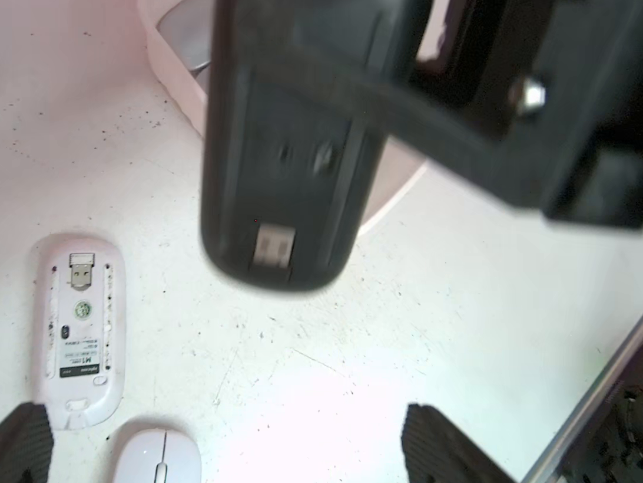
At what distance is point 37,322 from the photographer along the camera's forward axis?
22.8 centimetres

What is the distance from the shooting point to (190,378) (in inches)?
11.13

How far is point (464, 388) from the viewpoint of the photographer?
0.392m

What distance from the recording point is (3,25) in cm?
25.8

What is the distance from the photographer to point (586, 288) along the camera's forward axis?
0.491 m

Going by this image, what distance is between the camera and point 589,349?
47.2 centimetres

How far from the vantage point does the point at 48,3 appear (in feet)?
0.912

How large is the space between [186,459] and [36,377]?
0.107 m

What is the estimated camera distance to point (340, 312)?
34.9 cm

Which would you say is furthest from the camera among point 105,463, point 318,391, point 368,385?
point 368,385

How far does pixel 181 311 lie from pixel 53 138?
0.158 meters

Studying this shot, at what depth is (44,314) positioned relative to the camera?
225 millimetres

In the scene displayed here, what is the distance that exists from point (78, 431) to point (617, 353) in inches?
20.35

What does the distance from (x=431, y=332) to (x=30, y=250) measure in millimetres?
335

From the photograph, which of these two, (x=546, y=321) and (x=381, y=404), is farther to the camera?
(x=546, y=321)

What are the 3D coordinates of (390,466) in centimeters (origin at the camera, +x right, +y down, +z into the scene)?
(4.9, 16.3, 34.3)

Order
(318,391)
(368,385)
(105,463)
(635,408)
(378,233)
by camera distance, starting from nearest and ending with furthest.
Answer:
(105,463), (318,391), (368,385), (378,233), (635,408)

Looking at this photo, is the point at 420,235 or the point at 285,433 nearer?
the point at 285,433

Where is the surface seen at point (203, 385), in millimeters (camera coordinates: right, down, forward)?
(-88, 98, 286)

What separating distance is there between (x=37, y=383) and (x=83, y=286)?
5.9cm

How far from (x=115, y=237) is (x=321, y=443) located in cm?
21.4

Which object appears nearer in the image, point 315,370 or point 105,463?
point 105,463

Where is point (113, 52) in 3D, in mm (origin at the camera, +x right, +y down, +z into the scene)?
(-176, -151, 297)
